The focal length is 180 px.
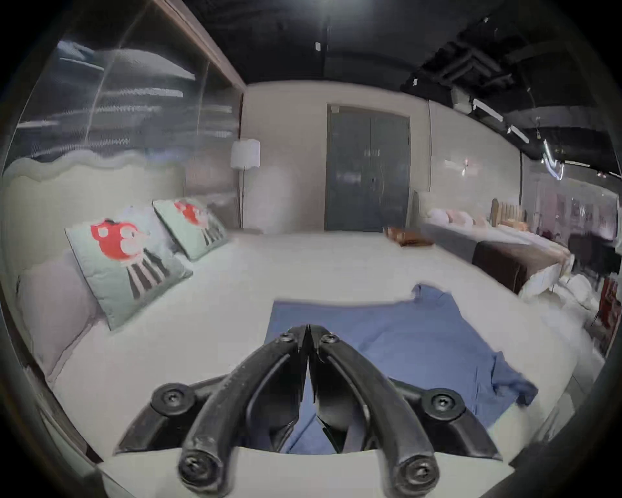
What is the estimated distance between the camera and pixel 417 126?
243.1cm

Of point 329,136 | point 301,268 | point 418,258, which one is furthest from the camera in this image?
point 329,136

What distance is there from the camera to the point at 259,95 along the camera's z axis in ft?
7.487

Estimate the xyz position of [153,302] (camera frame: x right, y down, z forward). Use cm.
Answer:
(-51.9, 17.7, 44.2)

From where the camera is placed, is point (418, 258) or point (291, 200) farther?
point (291, 200)

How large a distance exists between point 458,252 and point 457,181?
1.937 meters

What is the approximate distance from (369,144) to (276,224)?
2.003 m

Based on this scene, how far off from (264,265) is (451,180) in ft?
12.172

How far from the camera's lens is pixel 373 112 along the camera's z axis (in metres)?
2.391

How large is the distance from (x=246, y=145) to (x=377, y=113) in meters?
2.186

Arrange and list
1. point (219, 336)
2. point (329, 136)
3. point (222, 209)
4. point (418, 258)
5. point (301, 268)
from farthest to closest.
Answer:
1. point (329, 136)
2. point (222, 209)
3. point (418, 258)
4. point (301, 268)
5. point (219, 336)

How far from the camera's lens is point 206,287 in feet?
1.902

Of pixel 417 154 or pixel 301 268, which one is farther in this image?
pixel 417 154

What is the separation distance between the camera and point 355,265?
79.9 cm

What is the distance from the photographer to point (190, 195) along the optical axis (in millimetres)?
1471

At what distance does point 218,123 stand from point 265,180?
1.134m

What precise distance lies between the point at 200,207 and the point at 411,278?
1.193 meters

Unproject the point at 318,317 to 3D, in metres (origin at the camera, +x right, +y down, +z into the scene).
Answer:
(0.017, 0.180, 0.458)

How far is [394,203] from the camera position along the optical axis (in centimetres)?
288.1

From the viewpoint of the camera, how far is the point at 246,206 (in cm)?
280.4

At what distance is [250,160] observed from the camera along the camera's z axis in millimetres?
1946

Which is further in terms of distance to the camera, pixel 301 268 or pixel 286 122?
pixel 286 122

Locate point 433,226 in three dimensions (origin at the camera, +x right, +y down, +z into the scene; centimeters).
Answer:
(181.4, -32.7, 236.0)
